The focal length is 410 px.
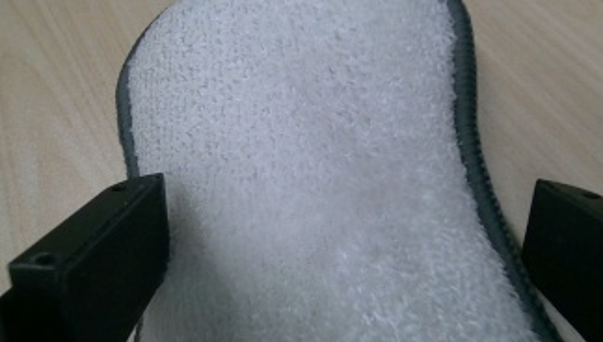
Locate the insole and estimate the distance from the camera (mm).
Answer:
(311, 171), 94 mm

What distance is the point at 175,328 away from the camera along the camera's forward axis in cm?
8.7

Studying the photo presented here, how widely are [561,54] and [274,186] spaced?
94 millimetres

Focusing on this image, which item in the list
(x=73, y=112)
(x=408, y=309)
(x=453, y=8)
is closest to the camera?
(x=408, y=309)

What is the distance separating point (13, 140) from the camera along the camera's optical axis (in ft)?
0.410

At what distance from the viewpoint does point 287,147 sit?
0.097 m

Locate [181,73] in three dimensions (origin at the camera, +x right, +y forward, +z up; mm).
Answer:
(-32, 106, 26)

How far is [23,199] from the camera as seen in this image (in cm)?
11.8

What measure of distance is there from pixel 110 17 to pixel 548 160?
14.3cm

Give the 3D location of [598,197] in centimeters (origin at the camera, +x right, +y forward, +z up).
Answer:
(5.5, 7.4, -0.5)

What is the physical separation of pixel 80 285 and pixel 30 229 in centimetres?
7.2

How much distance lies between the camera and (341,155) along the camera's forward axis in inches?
3.72

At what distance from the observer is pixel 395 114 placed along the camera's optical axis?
0.096 m

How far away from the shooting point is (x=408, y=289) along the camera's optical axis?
0.274 ft

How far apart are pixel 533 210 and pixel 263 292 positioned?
0.059m

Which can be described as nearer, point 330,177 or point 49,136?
point 330,177

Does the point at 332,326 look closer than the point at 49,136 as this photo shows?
Yes

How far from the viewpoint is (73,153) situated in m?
0.121
